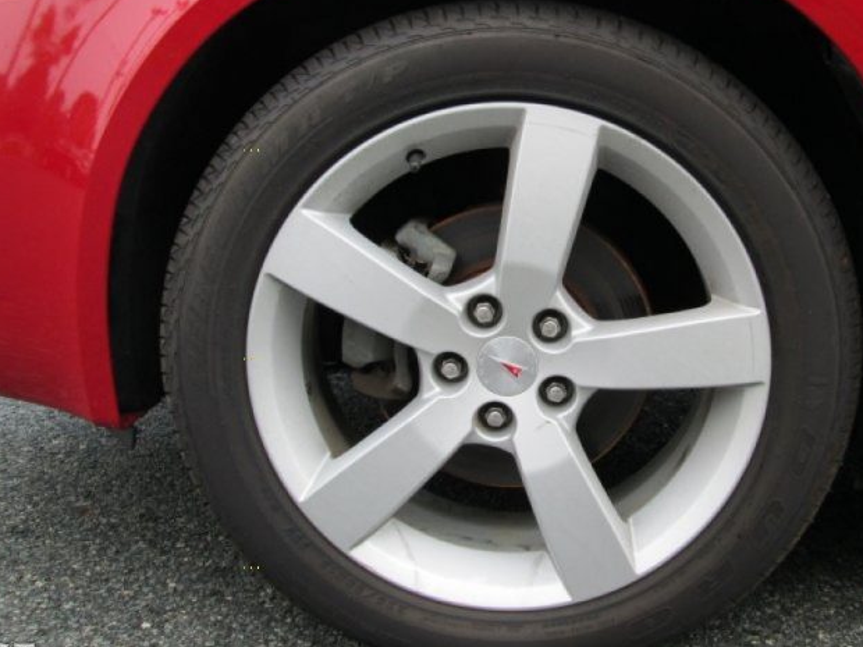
Would you say the brake rotor at 592,294 lies more than 0.93 metres from where the camera is? True or false?
Answer: True
Point 441,217 — depth in m? Just the number.
Answer: 1.57
Please give distance of the brake rotor at 592,294 from the wheel spoke at 673,351. (Unit: m) Just the number.
Answer: 0.17
Tell me the distance from the viewpoint to the wheel spoke at 673,351. (Unit: m) Just the number.
Answer: 1.39
Compute the depth of the black tire at 590,85 in camera coordinates. (Unit: m) Just the number.
Answer: 1.34
What's the depth to the silver alloy wheel at 539,432 in m? Just the number.
Answer: 1.41
Is distance camera to point 387,112 smaller than 3 metres? True or false?
Answer: True
